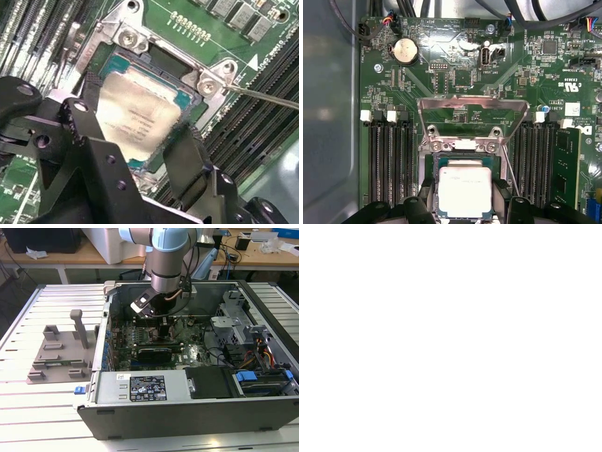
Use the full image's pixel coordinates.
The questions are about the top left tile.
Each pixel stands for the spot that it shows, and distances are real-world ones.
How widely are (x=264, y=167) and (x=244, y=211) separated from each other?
89mm

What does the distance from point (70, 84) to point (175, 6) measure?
62mm

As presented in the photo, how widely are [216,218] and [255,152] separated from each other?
9.3 centimetres

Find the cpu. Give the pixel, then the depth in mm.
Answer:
(139,117), 152 mm

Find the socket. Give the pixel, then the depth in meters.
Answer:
(169, 58), 0.148 meters

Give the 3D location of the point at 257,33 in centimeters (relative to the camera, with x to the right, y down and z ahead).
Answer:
(4.9, -3.6, 14.3)

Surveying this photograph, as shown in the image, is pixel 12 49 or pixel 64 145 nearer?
pixel 64 145

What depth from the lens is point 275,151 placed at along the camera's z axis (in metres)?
0.18

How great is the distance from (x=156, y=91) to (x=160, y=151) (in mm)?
38

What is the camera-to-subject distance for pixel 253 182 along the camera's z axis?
7.40 inches

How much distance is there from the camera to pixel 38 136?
102 millimetres

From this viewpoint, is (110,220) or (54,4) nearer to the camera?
(110,220)

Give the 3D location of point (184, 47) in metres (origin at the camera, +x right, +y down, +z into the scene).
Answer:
(0.017, -0.031, 0.148)

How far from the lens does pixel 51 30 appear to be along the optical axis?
136 mm

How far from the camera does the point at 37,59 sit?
0.462 feet

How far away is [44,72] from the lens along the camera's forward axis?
144mm

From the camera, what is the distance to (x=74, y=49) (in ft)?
0.46

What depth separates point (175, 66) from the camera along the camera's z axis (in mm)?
150

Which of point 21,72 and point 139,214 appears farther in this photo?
point 21,72
